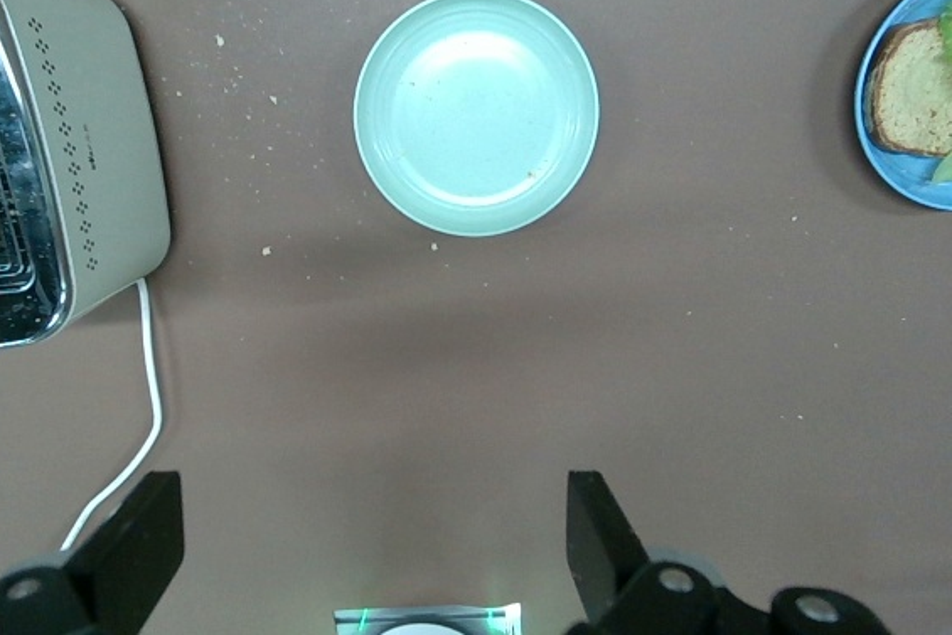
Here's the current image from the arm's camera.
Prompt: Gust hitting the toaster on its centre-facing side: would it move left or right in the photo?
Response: Left.

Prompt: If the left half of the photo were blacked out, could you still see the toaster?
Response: No.

